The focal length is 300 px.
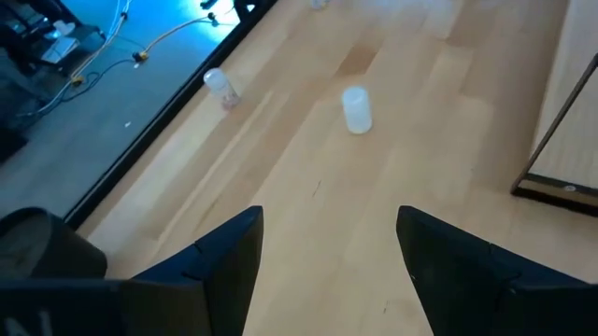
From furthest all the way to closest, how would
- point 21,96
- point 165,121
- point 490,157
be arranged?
point 21,96
point 165,121
point 490,157

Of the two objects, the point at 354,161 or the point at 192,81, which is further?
the point at 192,81

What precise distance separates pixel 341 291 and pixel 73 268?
12.40 inches

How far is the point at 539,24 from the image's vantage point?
1.446ft

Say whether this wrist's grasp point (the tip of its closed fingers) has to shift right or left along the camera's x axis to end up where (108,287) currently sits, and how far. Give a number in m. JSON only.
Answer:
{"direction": "left", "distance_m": 0.033}

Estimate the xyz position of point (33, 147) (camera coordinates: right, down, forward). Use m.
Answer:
(-2.101, -0.180, 2.339)

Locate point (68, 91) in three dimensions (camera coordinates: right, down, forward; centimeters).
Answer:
(-211.2, -71.6, 270.8)

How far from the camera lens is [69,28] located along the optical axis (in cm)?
313.8

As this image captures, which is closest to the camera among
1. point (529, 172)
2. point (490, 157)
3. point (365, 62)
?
point (529, 172)

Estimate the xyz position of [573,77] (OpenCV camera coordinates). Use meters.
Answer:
(0.294, -0.102, 0.325)

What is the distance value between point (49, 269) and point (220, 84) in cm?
32.5

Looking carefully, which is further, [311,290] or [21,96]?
[21,96]

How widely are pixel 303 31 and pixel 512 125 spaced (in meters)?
0.406

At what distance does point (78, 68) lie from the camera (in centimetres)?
290.4

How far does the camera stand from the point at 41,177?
6.853ft

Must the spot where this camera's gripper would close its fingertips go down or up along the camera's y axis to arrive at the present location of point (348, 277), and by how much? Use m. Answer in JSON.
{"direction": "down", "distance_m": 0.093}

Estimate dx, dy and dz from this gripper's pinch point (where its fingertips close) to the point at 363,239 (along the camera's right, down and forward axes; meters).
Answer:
(0.058, 0.057, 0.225)

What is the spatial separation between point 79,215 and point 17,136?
2793 millimetres

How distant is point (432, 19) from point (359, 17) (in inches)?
5.17

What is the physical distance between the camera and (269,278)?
0.337 m

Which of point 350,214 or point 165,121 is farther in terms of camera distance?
point 165,121

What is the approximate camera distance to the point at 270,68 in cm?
55.3

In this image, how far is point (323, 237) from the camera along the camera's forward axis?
0.348 metres

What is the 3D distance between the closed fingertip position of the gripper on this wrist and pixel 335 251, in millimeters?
238

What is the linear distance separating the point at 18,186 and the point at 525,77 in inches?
112.89

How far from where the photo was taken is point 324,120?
447 millimetres

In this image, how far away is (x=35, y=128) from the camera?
2494 mm
